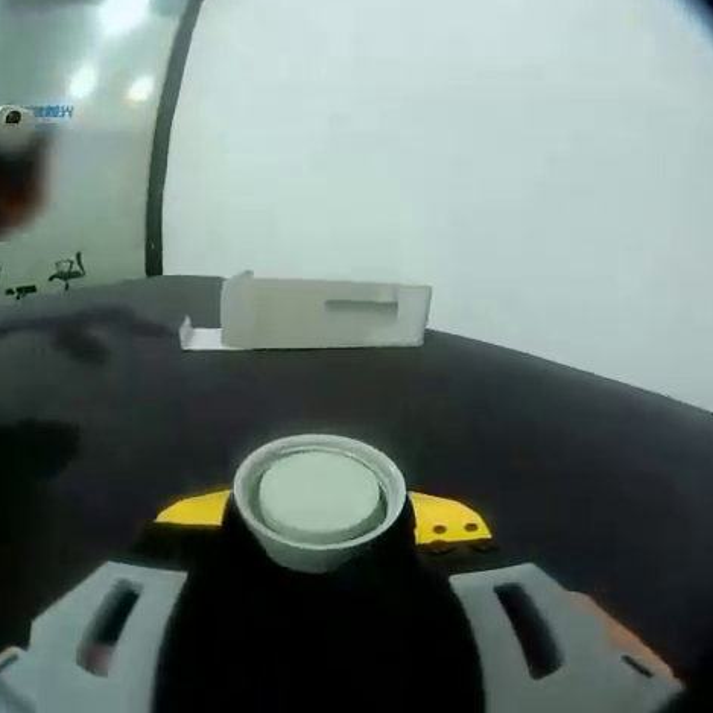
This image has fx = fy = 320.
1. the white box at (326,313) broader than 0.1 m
No
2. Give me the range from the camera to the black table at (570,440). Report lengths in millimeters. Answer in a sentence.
From the viewpoint of this photo, the black table at (570,440) is 168 mm away.
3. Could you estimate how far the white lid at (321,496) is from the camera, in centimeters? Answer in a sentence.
The camera is separated from the white lid at (321,496) by 10.4 cm.
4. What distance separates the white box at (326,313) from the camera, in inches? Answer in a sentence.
The white box at (326,313) appears at a camera distance of 11.6 in.
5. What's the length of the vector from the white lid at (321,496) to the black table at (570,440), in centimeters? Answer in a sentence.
The estimated distance from the black table at (570,440) to the white lid at (321,496) is 18.4 cm.
